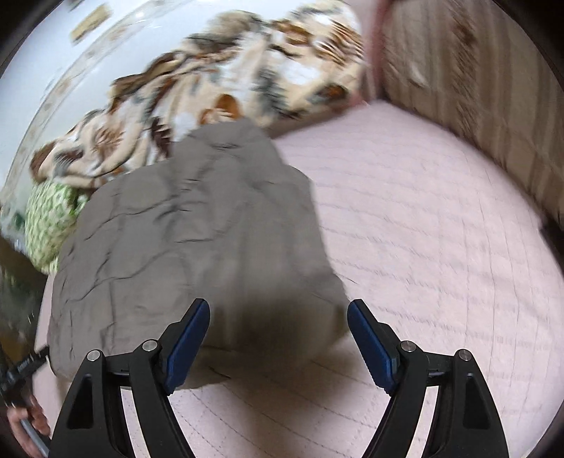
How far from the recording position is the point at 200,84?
35.7 cm

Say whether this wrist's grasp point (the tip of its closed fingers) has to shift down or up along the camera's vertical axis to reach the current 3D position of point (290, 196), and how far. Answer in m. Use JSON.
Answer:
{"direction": "up", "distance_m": 0.075}

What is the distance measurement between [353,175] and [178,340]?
0.290m

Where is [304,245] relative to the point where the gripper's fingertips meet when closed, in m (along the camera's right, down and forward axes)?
(0.018, -0.034, 0.029)

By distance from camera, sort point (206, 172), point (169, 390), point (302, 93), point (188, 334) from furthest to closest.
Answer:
point (302, 93), point (206, 172), point (188, 334), point (169, 390)

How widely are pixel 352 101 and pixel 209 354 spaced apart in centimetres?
55.6

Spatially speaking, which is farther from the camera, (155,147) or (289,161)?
(155,147)

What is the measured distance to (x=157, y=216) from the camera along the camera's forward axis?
22.2cm

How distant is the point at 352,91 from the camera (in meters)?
0.350

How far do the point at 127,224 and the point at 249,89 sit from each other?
327 mm

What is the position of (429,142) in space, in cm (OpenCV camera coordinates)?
(26.1, -17.3, 28.0)

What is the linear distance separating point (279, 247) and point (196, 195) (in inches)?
4.50

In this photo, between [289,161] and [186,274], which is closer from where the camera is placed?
[186,274]

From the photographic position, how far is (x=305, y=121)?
41.6 centimetres

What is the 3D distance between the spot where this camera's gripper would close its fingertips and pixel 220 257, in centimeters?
6.9

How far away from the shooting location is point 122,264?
0.654 ft

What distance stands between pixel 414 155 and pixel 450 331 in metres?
0.263

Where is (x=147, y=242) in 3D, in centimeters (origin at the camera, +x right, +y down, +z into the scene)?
(-14.5, 0.0, 20.8)

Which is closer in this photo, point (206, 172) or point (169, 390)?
point (169, 390)

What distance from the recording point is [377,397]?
0.425 feet

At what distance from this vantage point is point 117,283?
18.7 centimetres

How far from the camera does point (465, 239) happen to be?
0.174 metres

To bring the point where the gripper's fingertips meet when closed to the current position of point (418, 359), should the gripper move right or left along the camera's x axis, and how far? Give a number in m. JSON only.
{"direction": "right", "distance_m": 0.049}

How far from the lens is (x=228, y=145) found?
0.771ft

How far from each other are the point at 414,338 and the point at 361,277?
8.0 centimetres

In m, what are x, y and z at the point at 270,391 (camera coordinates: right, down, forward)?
(-0.008, 0.135, 0.163)

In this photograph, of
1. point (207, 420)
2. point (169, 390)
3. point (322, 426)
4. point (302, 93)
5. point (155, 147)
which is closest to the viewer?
point (169, 390)
